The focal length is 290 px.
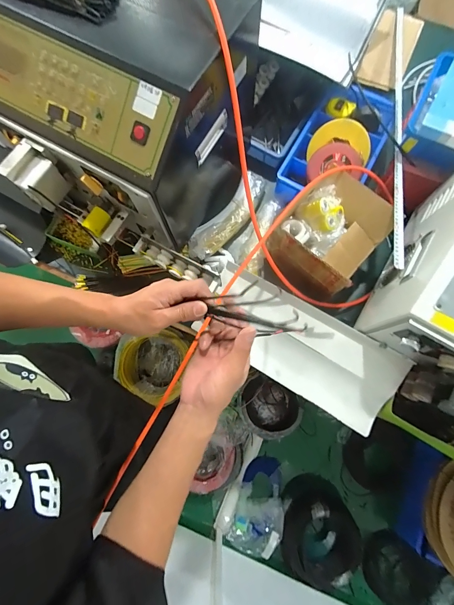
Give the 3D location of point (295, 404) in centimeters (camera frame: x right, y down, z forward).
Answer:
(30.1, 44.4, 128.4)

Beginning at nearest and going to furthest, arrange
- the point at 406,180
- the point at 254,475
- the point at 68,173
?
1. the point at 68,173
2. the point at 406,180
3. the point at 254,475

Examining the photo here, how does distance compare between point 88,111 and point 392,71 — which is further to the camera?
point 392,71

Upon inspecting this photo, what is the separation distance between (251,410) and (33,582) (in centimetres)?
107.8

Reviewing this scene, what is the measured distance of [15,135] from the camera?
54.7 centimetres

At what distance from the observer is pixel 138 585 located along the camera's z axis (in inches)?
12.61

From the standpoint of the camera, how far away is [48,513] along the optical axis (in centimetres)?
25.5

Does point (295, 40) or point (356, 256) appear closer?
point (356, 256)

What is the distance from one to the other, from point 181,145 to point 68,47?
269mm

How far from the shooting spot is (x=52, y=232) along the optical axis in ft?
2.377

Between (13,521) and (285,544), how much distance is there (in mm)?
1297

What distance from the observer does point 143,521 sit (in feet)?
1.135

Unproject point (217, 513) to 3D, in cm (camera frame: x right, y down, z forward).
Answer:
(-3.8, 89.0, 124.3)

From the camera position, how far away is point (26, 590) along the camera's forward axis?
0.690 ft

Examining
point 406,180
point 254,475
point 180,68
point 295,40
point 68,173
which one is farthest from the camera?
point 254,475

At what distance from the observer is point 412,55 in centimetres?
94.3

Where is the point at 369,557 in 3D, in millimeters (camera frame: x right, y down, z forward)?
(564, 1015, 1168)

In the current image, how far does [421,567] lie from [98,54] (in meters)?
1.848

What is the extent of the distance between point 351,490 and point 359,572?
28.0 cm

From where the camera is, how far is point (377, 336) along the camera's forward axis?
593mm

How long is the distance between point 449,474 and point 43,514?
134.0cm

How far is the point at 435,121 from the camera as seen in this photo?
0.605 meters

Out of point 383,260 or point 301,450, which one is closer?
point 383,260
